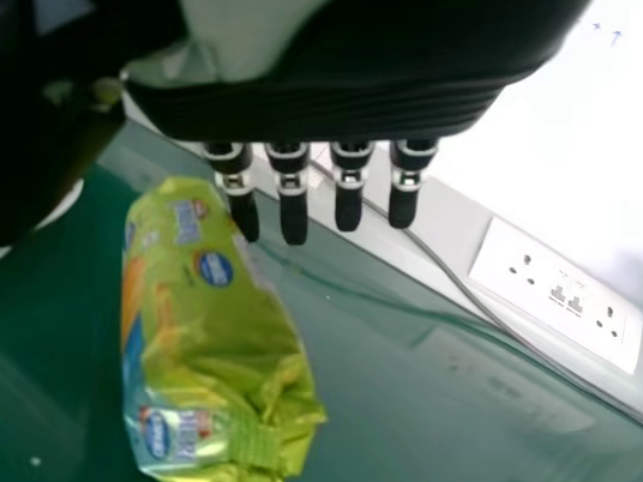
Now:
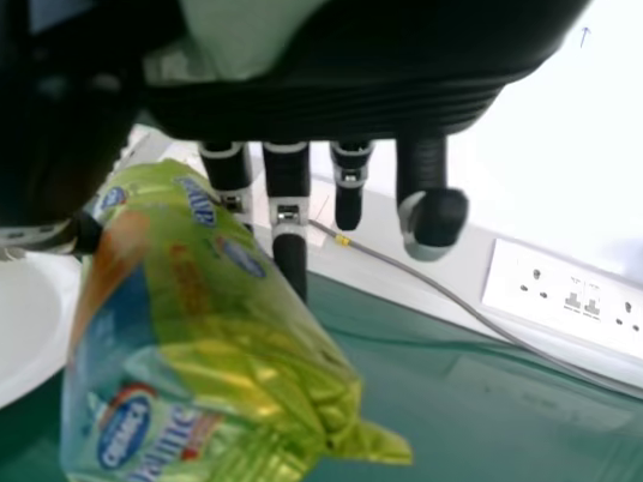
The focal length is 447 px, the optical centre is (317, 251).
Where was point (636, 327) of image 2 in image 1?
[615, 333]
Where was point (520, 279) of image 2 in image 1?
[510, 261]
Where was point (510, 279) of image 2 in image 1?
[500, 259]
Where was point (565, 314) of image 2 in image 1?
[548, 305]
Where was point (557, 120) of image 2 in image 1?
[576, 111]
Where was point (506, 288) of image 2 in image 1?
[495, 266]
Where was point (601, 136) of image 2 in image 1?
[616, 136]
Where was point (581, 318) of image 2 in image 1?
[563, 312]
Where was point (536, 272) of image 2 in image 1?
[527, 258]
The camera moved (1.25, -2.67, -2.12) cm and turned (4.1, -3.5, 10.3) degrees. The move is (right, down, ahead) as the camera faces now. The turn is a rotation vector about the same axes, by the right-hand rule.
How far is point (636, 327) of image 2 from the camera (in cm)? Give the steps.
In image 1: (615, 333)
Lens distortion: too large to triangulate
Depth by eye ≈ 42.1 cm
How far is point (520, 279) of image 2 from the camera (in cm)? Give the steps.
In image 1: (510, 261)
Lens distortion: too large to triangulate
Depth by eye ≈ 45.1 cm
